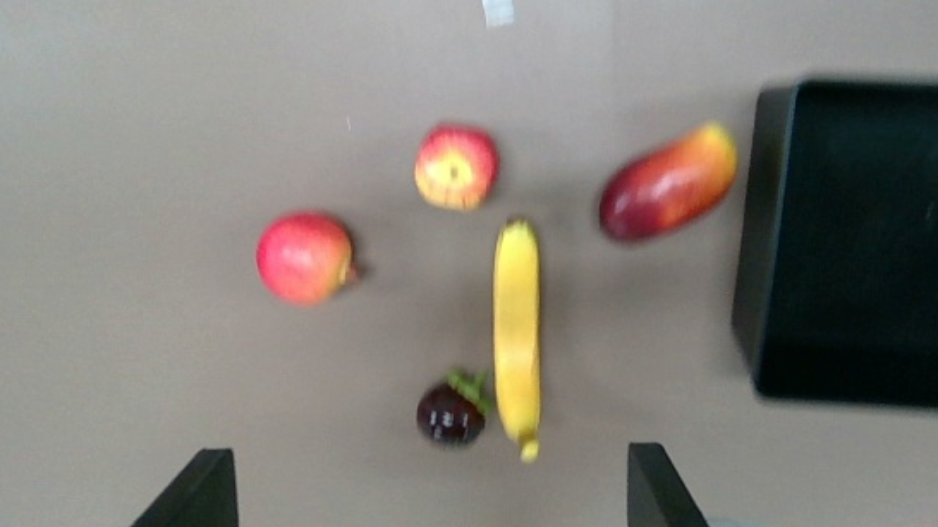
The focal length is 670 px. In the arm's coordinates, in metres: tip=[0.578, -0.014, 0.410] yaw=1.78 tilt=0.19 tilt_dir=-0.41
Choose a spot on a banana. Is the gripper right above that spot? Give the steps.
Banana: pixel (516, 296)
Where the gripper would land: (518, 165)
Error right in the image: about -0.001 m
Error up in the image: about -0.104 m
Image right, in the arm's axes = (cos(yaw), sin(yaw)) = (cos(1.78), sin(1.78)) = (-0.208, 0.978)
Image up, in the arm's axes = (-sin(yaw), cos(yaw)) = (-0.978, -0.208)
Move = error right * image right + error up * image up = -0.001 * (-0.208, 0.978) + (-0.104) * (-0.978, -0.208) = (0.102, 0.021) m
Target = tip + move = (0.578, -0.014) + (0.102, 0.021) = (0.680, 0.007) m
Distance to move = sqrt(0.102^2 + 0.021^2) = 0.104 m
Lined up (within 0.02 m)? 0.104 >= 0.02, so no
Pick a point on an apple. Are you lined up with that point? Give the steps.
Apple: pixel (459, 158)
Where the gripper would land: (518, 165)
Error right in the image: about -0.042 m
Error up in the image: about 0.016 m
Image right, in the arm's axes = (cos(yaw), sin(yaw)) = (cos(1.78), sin(1.78)) = (-0.208, 0.978)
Image up, in the arm's axes = (-sin(yaw), cos(yaw)) = (-0.978, -0.208)
Move = error right * image right + error up * image up = -0.042 * (-0.208, 0.978) + 0.016 * (-0.978, -0.208) = (-0.007, -0.044) m
Target = tip + move = (0.578, -0.014) + (-0.007, -0.044) = (0.571, -0.058) m
Distance to move = sqrt((-0.007)^2 + (-0.044)^2) = 0.045 m
Lined up (within 0.02 m)? 0.045 >= 0.02, so no
